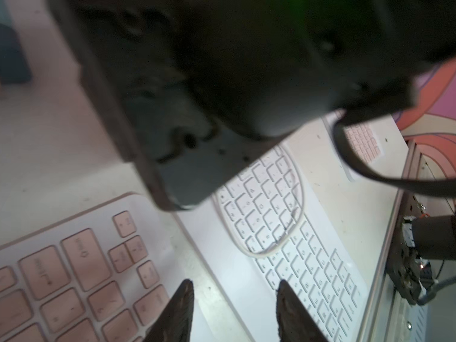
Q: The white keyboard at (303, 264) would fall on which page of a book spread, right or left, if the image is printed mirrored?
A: left
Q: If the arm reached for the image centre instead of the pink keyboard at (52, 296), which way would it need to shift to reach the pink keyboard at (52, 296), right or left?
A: left
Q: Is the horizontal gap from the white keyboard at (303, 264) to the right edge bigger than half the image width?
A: no
